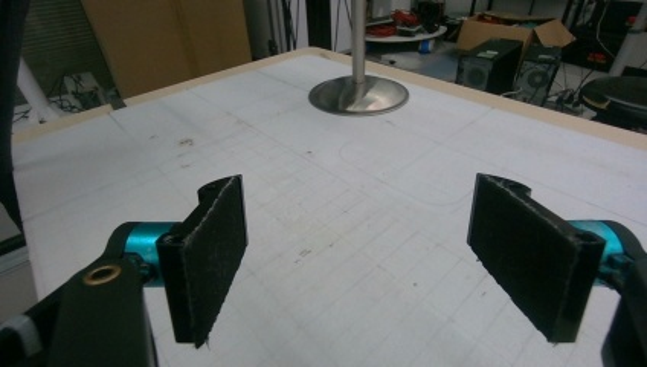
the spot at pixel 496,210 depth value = 9.1cm.
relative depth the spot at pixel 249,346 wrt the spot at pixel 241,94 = -32.8cm.
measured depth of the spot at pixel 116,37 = 154.5cm.
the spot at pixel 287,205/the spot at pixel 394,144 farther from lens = The spot at pixel 394,144.
